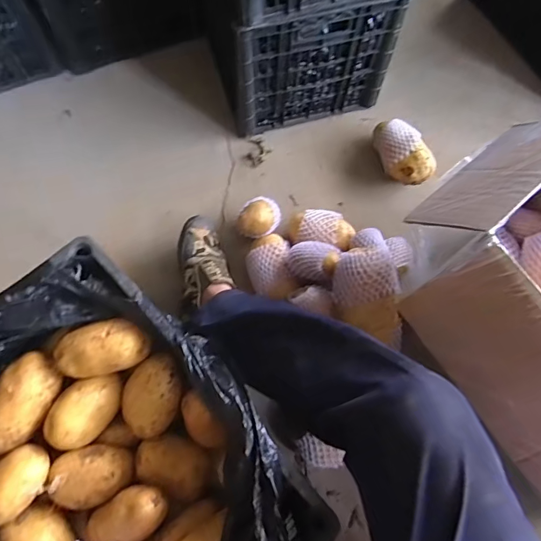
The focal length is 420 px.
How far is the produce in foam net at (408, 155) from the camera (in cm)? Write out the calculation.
Endpoints: (384, 120), (421, 183)
Real size ≈ 16.1 cm
Size in pixels = sqrt((421 - 384)^2 + (183 - 120)^2) = 73 px
Distance = focal length * real size / size in pixels = 420 * 16.1 / 73 = 92.6 cm
